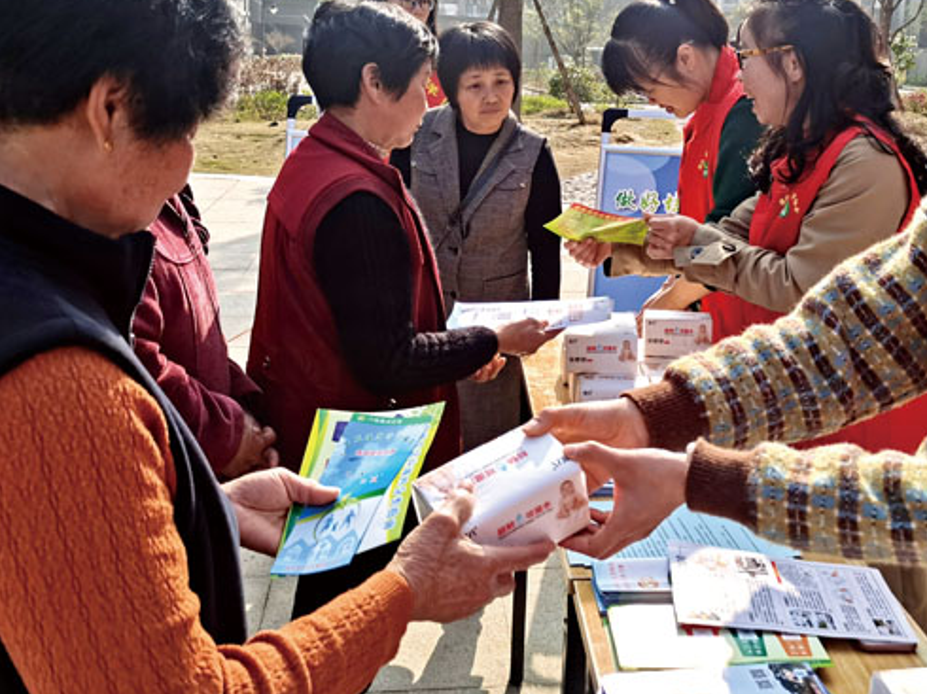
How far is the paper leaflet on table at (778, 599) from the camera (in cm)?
167.9
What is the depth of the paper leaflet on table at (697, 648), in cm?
154.7
